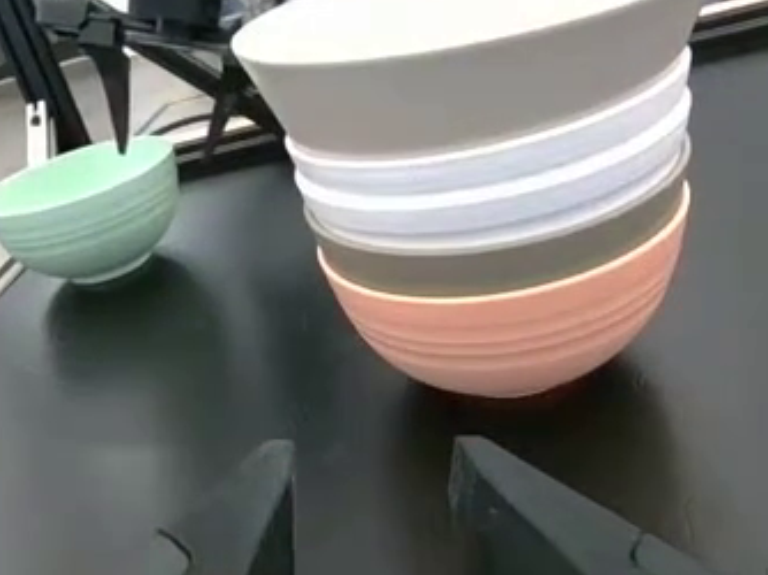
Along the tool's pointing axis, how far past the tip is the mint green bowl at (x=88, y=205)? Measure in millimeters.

392 millimetres more.

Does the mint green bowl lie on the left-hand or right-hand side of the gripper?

I'd say left.

